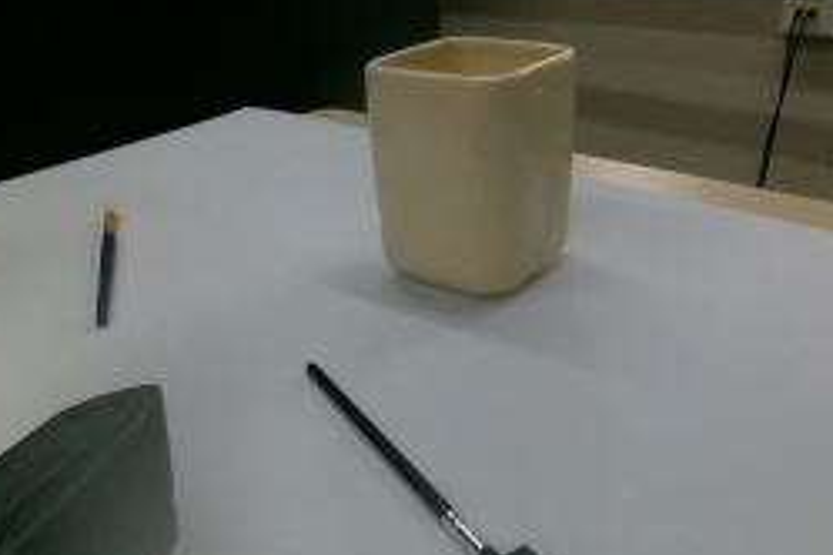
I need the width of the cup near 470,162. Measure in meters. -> 0.096 m
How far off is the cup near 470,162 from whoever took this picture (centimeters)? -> 32.5 cm
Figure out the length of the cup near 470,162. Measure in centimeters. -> 13.7 cm
